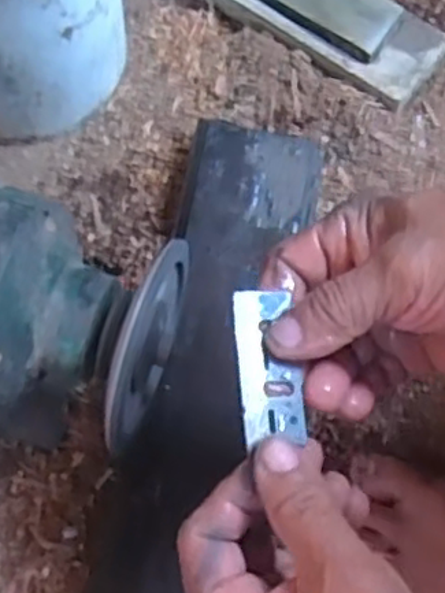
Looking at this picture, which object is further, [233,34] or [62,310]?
[233,34]

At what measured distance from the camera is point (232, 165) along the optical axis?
599mm

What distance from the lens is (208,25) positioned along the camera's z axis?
0.69 m

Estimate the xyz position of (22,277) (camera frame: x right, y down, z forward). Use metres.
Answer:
(-0.103, -0.010, 0.424)

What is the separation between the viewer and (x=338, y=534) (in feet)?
1.00

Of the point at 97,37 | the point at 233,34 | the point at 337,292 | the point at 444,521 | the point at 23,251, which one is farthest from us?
the point at 233,34

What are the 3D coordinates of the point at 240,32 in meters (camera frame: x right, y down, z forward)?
(0.015, -0.222, 0.678)

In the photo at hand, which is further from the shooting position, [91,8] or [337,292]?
[91,8]

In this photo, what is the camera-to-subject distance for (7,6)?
0.51 metres

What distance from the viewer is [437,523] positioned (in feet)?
1.73

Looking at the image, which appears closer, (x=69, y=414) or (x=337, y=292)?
(x=337, y=292)

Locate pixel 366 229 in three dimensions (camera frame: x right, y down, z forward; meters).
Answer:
(0.061, -0.029, 0.348)

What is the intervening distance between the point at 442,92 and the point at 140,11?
0.27 meters

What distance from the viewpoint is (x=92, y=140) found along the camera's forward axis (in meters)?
0.66

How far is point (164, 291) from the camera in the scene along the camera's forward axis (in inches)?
18.42

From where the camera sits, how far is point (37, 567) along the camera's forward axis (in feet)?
1.77

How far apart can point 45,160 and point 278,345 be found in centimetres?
37.7

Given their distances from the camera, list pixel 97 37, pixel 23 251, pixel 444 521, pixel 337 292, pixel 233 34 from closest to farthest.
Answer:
1. pixel 337 292
2. pixel 23 251
3. pixel 444 521
4. pixel 97 37
5. pixel 233 34

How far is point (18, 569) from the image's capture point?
0.54m

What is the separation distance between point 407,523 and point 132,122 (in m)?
0.37

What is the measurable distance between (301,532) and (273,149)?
0.36 m

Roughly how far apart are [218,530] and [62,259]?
0.19 m

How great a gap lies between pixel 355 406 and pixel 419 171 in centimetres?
33.4
